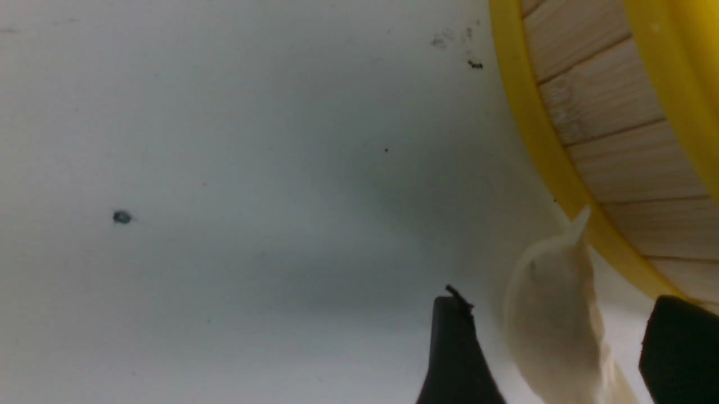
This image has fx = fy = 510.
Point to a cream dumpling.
(553, 330)
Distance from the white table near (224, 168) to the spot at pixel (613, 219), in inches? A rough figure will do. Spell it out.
four inches
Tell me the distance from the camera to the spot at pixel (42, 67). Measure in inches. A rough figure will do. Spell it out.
five inches
